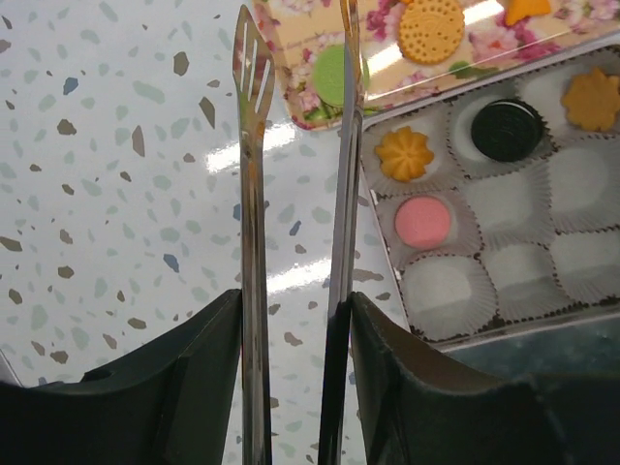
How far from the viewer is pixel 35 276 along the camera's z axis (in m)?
0.400

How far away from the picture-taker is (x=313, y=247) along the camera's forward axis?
34.4 cm

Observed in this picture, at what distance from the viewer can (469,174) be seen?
0.276 meters

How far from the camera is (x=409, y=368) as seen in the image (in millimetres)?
75

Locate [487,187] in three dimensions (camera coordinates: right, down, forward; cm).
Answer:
(13.6, -3.8, 29.8)

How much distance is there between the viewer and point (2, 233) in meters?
0.392

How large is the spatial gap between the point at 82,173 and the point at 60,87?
0.079 meters

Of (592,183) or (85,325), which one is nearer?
(592,183)

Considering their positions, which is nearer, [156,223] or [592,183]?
[592,183]

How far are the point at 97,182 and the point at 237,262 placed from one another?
0.511ft

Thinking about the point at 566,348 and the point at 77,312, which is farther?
the point at 77,312

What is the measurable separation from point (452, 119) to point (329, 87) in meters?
0.098

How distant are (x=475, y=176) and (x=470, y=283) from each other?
0.310ft

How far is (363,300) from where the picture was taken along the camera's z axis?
0.128 m

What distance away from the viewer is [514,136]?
0.866 feet

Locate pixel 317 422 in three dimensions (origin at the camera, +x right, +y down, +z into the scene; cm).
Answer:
(0.1, 19.5, 39.2)

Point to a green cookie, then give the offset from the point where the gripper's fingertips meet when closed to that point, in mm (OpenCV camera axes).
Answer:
(329, 76), offset (19, -149, 146)

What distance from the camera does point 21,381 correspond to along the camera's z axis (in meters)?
0.442
